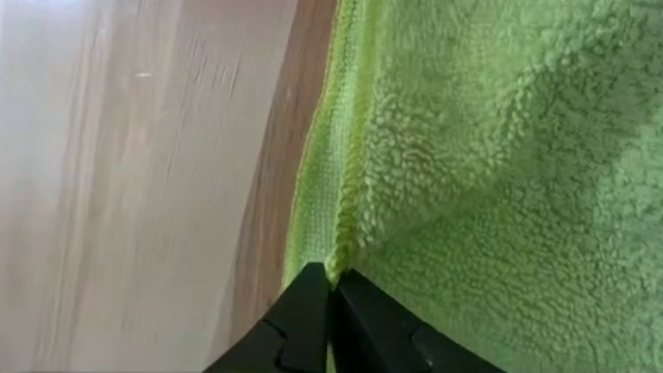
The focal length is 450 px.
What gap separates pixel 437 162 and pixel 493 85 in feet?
0.080

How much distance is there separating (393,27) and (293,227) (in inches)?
2.62

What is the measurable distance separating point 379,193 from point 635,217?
2.47 inches

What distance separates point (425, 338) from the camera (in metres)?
0.069

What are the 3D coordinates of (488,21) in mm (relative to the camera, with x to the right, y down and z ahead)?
(41, -43, 124)

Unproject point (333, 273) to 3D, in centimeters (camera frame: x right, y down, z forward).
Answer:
(0.0, 1.9, 9.9)

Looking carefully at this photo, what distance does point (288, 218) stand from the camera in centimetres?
15.0

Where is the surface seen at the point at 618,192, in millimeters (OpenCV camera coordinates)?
(71, 2, 118)

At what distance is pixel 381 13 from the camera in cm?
12.7

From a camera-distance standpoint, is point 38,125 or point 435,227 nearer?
point 435,227

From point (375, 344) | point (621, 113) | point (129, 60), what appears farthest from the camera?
point (129, 60)

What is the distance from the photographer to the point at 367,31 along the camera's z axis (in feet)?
0.421

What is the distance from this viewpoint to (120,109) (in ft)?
0.548

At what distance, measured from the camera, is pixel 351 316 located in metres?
0.080

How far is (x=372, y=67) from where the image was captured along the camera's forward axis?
0.419 feet

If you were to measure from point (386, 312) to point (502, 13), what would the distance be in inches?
3.43

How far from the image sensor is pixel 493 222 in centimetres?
12.7

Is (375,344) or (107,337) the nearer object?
(375,344)

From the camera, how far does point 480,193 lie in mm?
125

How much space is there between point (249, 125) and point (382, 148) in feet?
0.166

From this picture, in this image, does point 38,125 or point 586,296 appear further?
point 38,125

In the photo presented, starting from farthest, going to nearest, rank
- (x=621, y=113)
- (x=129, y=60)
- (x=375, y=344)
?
1. (x=129, y=60)
2. (x=621, y=113)
3. (x=375, y=344)
